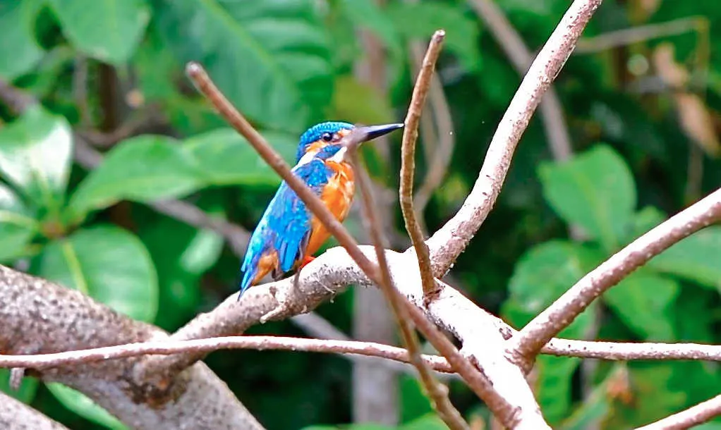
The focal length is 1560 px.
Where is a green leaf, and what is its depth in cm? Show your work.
Pixel: (137, 174)
Endpoints: (73, 194), (194, 160)
Apparent size = sqrt((194 - 73)^2 + (194 - 160)^2) = 126 px
True size ≈ 8.6 cm
Depth = focal length * true size / apparent size = 1560 * 8.6 / 126 = 106.5 cm
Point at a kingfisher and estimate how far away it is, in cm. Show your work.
Pixel: (290, 211)
Endpoints: (239, 297), (355, 125)
Apparent size = sqrt((355 - 239)^2 + (297 - 125)^2) = 207 px
True size ≈ 12.0 cm
Depth = focal length * true size / apparent size = 1560 * 12.0 / 207 = 90.4 cm
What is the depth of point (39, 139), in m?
1.07
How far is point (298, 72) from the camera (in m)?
1.14
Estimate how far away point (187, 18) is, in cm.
112.9
